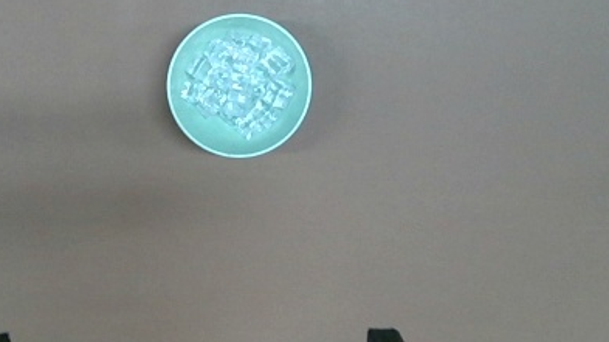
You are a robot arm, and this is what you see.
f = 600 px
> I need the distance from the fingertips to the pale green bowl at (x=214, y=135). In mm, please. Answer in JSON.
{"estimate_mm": 423}
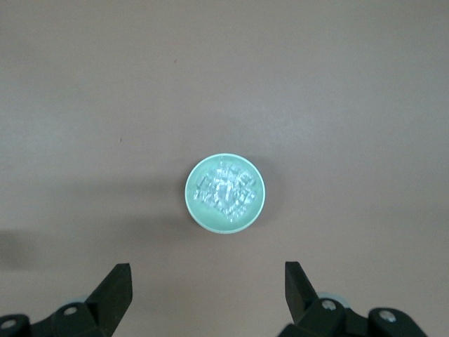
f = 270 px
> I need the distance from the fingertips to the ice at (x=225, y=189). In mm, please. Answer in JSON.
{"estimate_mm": 317}
